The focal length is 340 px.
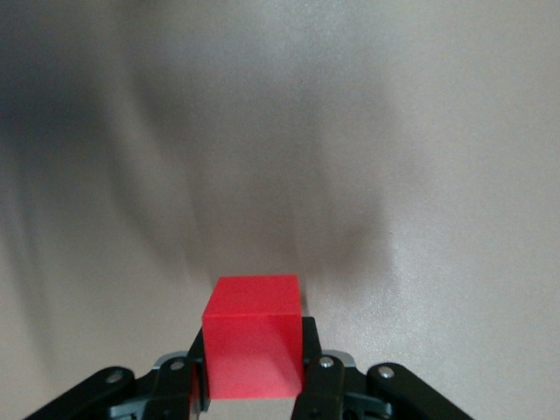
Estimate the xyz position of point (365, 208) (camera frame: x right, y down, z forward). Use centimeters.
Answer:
(4.2, -0.1, 17.0)

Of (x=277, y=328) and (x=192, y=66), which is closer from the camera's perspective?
(x=277, y=328)

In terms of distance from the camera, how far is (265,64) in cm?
17.0

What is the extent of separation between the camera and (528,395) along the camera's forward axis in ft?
0.55

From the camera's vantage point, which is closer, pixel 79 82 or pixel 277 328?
pixel 277 328

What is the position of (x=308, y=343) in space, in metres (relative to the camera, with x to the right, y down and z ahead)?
(0.010, 0.052, 0.132)

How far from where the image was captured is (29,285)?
0.20 meters

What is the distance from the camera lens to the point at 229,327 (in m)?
0.12

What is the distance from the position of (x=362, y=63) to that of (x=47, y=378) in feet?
0.83

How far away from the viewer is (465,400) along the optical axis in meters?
0.17

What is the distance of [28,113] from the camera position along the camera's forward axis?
18.9cm

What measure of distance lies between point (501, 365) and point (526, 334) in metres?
0.02

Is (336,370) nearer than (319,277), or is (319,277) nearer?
(336,370)

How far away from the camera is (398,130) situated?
6.47 inches

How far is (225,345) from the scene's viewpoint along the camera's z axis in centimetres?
11.9

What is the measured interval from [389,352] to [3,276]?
0.23m

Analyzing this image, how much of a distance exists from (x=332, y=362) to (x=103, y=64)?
185 mm

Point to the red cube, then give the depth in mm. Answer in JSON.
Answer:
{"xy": [252, 337], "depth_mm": 118}
